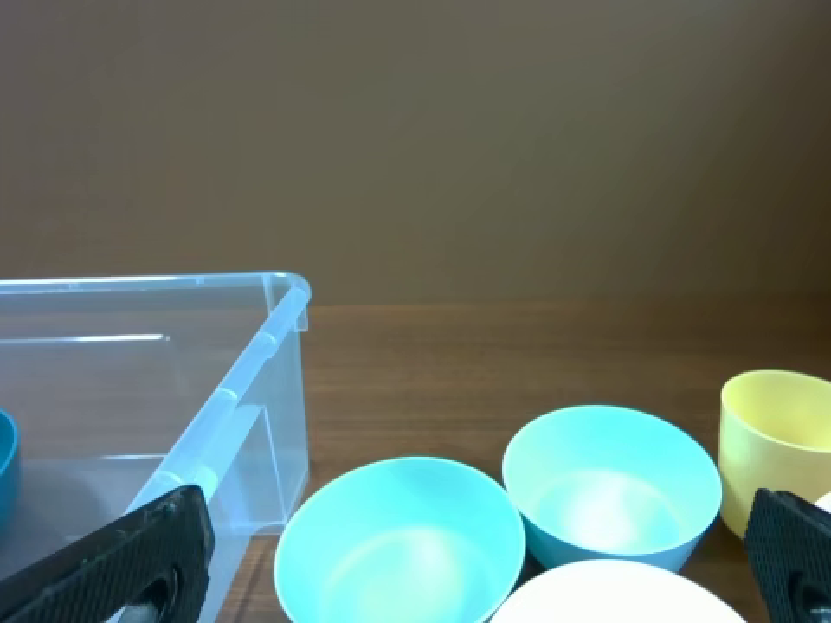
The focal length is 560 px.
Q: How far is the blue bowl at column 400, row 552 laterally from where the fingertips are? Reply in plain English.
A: The TCP must translate sideways to align with the blue bowl at column 400, row 552, by 5.3 centimetres left.
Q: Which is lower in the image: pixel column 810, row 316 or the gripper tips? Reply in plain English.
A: In the image, the gripper tips appear lower than pixel column 810, row 316.
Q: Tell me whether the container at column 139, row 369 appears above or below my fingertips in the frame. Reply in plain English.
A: The container at column 139, row 369 appears above the fingertips in the frame.
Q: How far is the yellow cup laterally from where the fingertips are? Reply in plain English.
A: The TCP must translate sideways to align with the yellow cup, by 18.4 centimetres right.
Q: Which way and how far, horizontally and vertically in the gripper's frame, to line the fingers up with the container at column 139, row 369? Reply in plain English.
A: In the tool frame, pointing the fingers straight at the container at column 139, row 369 calls for a shift of 23.1 centimetres left and 11.4 centimetres down.
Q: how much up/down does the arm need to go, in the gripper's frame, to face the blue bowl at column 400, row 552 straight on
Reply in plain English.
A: In the gripper's frame, the blue bowl at column 400, row 552 sits relative to its pointing line, up or down, at 18.5 centimetres down.
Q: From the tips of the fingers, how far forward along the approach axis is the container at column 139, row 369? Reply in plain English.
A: Along where the gripper points, the separation between its tips and the container at column 139, row 369 is 23.8 centimetres.
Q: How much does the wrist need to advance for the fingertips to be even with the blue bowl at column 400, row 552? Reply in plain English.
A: In the pointing direction, the distance still to close between the jaws and the blue bowl at column 400, row 552 is 15.8 centimetres.
